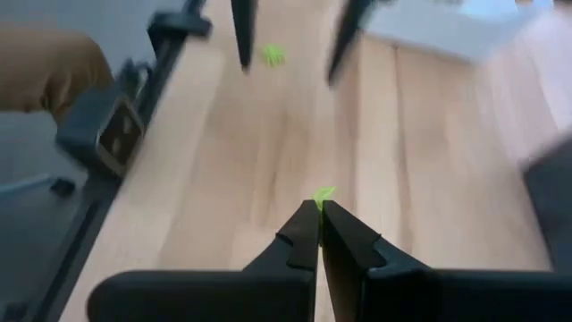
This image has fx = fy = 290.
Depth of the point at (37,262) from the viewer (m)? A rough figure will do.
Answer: 0.81 meters
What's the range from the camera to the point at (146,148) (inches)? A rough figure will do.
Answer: 9 inches
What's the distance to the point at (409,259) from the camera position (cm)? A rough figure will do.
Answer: 6 centimeters
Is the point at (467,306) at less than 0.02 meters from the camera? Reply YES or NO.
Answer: NO
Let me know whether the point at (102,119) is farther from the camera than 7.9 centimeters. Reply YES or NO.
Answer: YES
